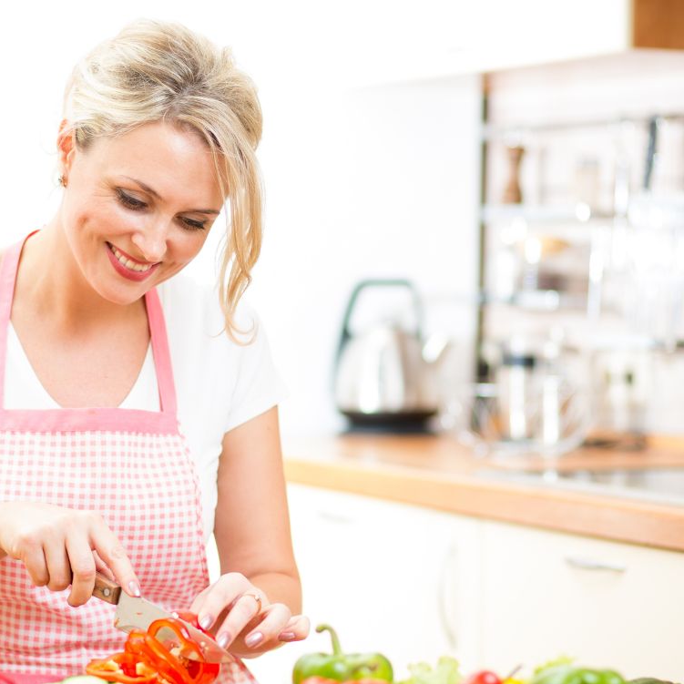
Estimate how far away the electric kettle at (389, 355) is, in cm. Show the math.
Edge pixels: (389, 278), (389, 432)
True size ≈ 29.2 cm
Size in pixels = 432 − 278 = 154 px
Focal length ≈ 2580 px
Distance = focal length × true size ÷ size in pixels = 2580 × 29.2 ÷ 154 = 489.2 cm
